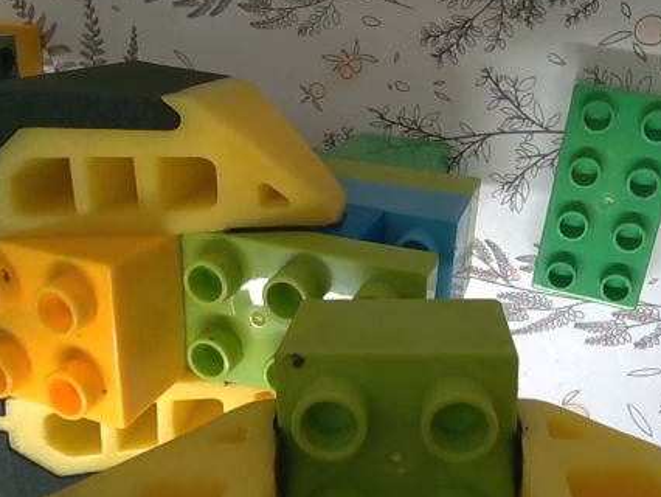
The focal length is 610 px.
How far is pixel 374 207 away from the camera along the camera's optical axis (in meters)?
0.131

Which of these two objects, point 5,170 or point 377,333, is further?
point 5,170

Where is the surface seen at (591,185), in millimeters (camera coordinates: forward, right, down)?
(163, 73, -18)

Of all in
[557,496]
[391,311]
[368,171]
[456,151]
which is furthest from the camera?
[456,151]

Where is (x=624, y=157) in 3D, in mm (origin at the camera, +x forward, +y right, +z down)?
(161, 82, -25)

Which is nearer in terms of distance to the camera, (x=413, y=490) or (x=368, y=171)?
(x=413, y=490)

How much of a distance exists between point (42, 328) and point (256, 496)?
0.062m

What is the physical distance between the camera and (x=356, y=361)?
3.08 inches

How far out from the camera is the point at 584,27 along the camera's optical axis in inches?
6.74

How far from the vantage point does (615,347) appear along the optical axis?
200 mm

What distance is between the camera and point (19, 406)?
123mm

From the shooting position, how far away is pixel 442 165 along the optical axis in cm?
19.3

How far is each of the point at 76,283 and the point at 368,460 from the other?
0.185 feet

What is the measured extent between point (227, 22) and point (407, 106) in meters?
0.072

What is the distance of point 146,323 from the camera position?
0.369ft

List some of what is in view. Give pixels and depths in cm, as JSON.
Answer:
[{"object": "dark-green brick", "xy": [613, 194], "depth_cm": 16.6}, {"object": "blue brick", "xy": [408, 218], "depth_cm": 12.9}]

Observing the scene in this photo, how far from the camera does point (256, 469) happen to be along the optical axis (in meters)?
0.073

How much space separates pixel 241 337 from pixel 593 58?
5.23 inches
